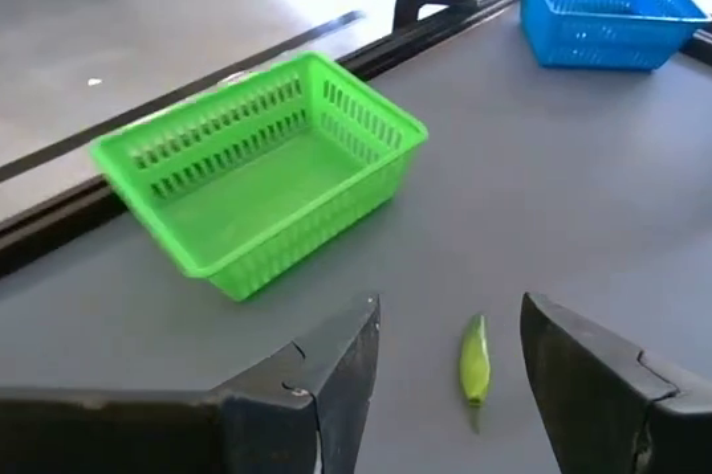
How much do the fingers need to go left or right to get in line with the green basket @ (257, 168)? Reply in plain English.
Maybe 110 millimetres left.

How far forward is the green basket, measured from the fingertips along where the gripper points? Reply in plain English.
Still 198 millimetres.

